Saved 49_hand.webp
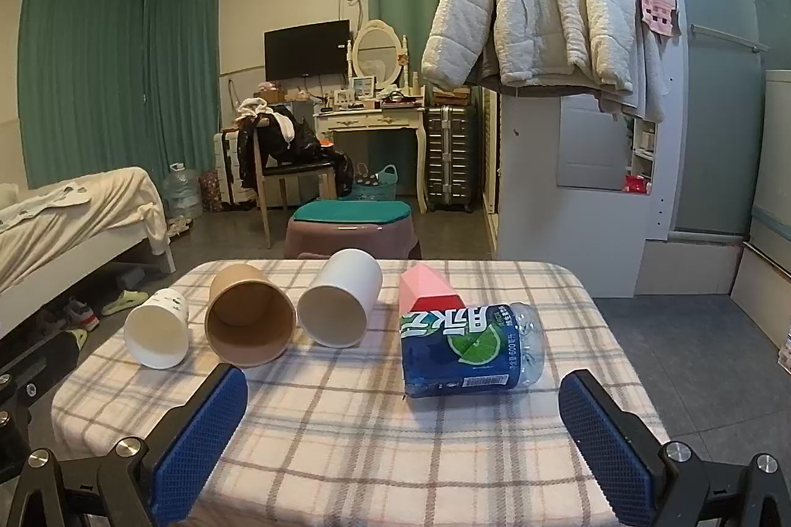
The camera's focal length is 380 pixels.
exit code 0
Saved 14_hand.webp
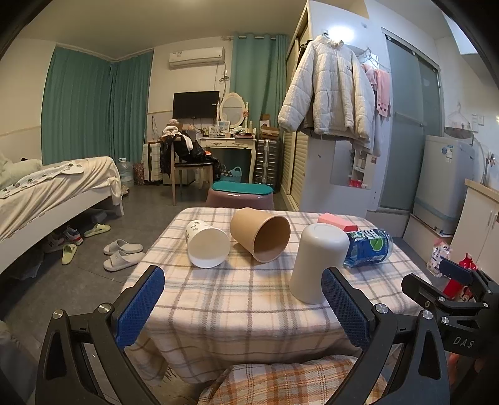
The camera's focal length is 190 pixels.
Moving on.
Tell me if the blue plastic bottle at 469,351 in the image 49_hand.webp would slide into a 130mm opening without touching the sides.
yes
